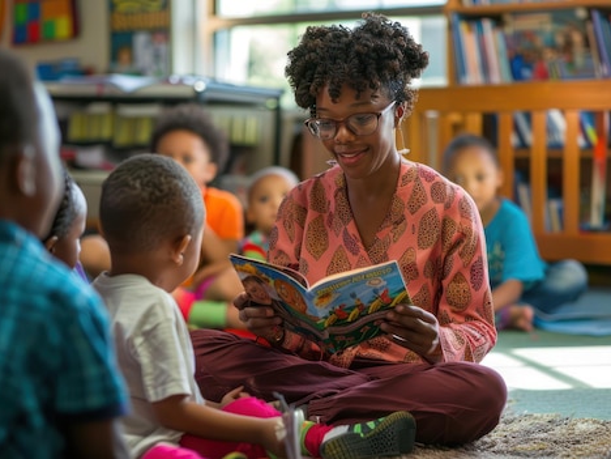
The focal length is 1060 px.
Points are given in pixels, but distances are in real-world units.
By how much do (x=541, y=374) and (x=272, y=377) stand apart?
917 mm

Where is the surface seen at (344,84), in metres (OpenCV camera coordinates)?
(0.07, -0.26, 1.87)

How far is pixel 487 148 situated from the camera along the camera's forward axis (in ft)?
11.4

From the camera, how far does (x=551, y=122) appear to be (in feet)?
13.3

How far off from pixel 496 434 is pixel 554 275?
1.67 m

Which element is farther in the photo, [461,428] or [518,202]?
[518,202]

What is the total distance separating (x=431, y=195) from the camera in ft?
6.33

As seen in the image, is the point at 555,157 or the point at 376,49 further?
the point at 555,157

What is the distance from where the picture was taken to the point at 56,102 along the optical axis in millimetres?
4707

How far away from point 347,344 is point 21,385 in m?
0.92

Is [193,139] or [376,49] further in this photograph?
[193,139]

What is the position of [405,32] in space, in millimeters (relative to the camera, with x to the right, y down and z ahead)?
(186, -367, 1972)

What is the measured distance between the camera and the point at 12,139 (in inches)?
35.9

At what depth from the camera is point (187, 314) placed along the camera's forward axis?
9.80 feet

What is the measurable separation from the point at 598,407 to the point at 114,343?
1171 millimetres

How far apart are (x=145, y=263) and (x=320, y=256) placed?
0.55 m

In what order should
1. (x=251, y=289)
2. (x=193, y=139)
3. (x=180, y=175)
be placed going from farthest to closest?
1. (x=193, y=139)
2. (x=251, y=289)
3. (x=180, y=175)

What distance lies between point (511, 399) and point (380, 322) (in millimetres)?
704

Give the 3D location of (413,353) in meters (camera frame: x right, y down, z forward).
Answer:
(0.19, 0.22, 1.90)

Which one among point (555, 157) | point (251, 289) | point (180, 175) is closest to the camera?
point (180, 175)

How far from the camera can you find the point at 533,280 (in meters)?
3.28

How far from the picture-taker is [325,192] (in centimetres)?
204

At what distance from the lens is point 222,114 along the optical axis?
180 inches
